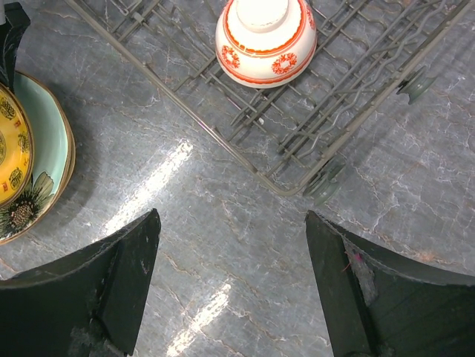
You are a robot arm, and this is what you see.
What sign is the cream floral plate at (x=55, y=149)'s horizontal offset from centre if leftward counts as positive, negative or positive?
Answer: positive
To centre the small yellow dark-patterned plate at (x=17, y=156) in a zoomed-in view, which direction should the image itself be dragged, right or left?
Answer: right
